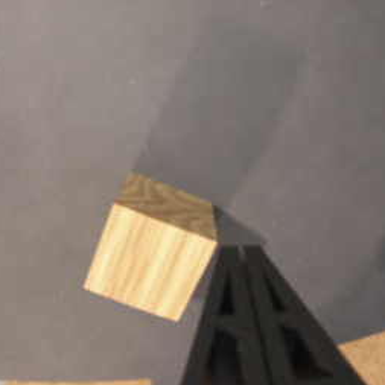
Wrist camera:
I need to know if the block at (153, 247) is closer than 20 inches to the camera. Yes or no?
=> yes
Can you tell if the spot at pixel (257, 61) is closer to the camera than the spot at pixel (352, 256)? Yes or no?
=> yes
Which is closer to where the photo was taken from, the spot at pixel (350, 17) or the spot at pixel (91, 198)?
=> spot at pixel (350, 17)
